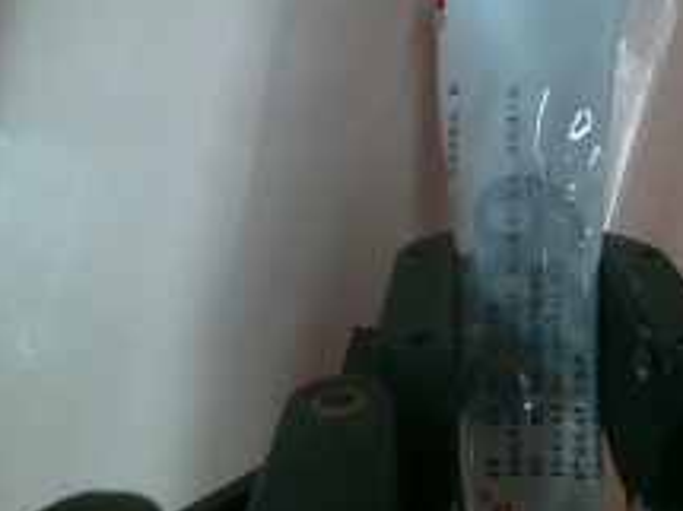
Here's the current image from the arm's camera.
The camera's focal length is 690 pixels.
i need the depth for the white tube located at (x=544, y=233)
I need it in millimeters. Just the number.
92
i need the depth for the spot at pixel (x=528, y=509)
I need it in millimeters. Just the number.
97
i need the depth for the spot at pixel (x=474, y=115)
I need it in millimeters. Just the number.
93
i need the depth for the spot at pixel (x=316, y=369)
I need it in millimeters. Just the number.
143
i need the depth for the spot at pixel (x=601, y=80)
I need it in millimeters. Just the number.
88
